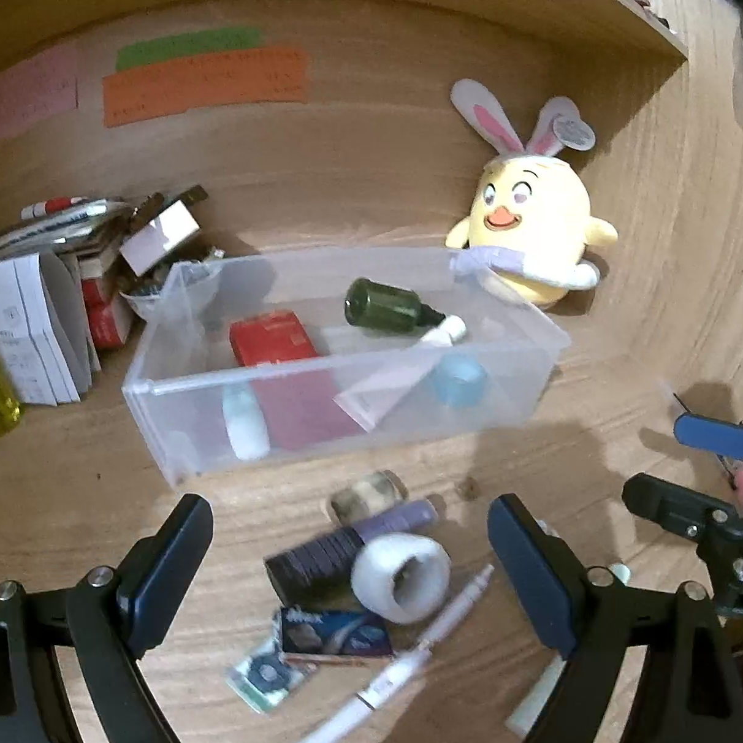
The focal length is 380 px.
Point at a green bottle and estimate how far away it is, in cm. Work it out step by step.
Pixel: (373, 305)
Endpoints: (390, 331), (398, 287)
Apparent size = √((398 - 390)² + (331 - 287)²) = 45 px
Physical size ≈ 3.7 cm
Distance = focal length · physical size / apparent size = 380 · 3.7 / 45 = 31.2 cm
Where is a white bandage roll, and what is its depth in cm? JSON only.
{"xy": [400, 590], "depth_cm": 14.7}
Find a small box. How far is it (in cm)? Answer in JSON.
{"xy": [325, 637], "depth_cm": 13.0}
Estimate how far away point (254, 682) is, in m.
0.119
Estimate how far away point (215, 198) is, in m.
0.339
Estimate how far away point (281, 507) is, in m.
0.203
